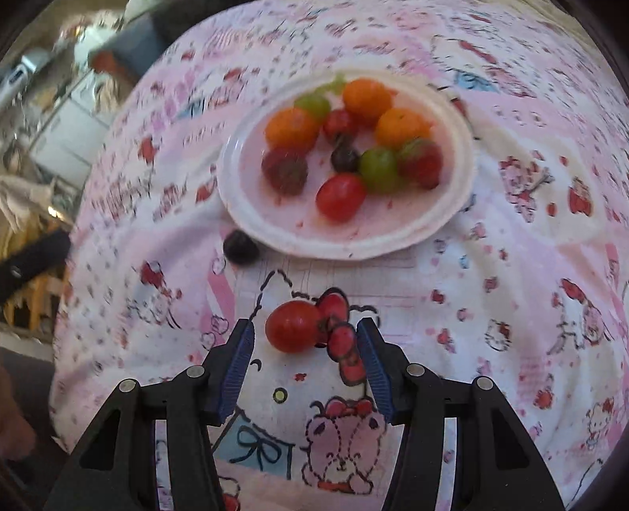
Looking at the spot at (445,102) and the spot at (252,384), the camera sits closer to the spot at (252,384).
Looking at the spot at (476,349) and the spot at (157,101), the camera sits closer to the spot at (476,349).
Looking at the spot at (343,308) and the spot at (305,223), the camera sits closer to the spot at (343,308).
